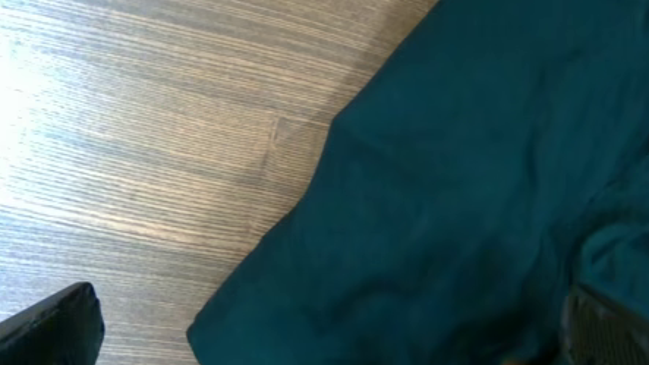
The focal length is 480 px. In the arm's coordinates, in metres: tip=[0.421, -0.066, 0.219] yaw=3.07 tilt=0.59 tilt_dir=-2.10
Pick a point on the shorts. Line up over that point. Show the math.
Shorts: at (526, 167)
Spot straight below the gripper: (234, 209)
Gap right in the image ≈ 0.223 m
Gap up in the image ≈ 0.032 m
Image right, in the arm's axes = (cos(yaw), sin(yaw)) = (cos(3.07), sin(3.07)) = (-0.997, 0.072)
Image up, in the arm's axes = (-sin(yaw), cos(yaw)) = (-0.072, -0.997)
Move = gap right * image right + gap up * image up = 0.223 * (-0.997, 0.072) + 0.032 * (-0.072, -0.997) = (-0.225, -0.016) m
Target = tip + move = (0.421, -0.066) + (-0.225, -0.016) = (0.196, -0.082) m
Distance to move = sqrt((-0.225)^2 + (-0.016)^2) = 0.226 m
Lined up before the move (within 0.02 m)? 0.226 >= 0.02, so no
